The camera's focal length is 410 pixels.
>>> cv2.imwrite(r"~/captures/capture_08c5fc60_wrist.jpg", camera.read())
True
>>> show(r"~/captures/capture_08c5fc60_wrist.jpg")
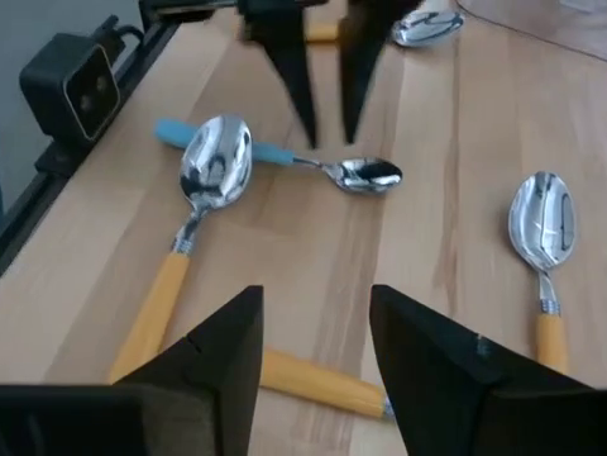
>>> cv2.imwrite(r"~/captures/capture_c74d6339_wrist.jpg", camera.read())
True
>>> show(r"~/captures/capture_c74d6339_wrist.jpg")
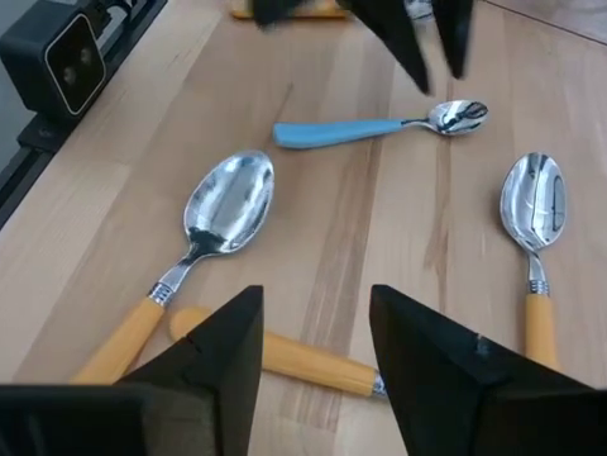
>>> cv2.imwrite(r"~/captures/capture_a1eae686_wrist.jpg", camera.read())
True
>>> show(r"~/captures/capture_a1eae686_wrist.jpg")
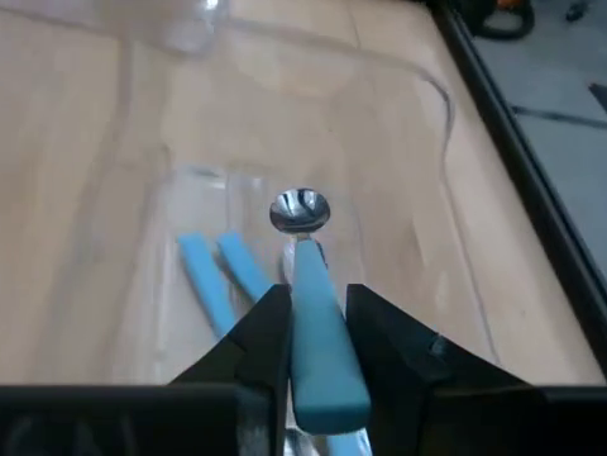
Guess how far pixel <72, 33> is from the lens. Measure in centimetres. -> Around 33.0cm.
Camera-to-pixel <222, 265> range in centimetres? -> About 24.6cm.
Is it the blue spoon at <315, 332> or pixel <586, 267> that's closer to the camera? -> I'd say the blue spoon at <315, 332>.
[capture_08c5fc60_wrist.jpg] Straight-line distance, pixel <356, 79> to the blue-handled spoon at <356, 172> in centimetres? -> The distance is about 5.6cm.
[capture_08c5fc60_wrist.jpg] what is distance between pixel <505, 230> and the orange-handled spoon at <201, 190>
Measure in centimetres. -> roughly 18.6cm
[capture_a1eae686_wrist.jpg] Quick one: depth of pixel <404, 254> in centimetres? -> About 29.2cm.
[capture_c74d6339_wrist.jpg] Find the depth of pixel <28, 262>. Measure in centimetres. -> 19.0cm or so.
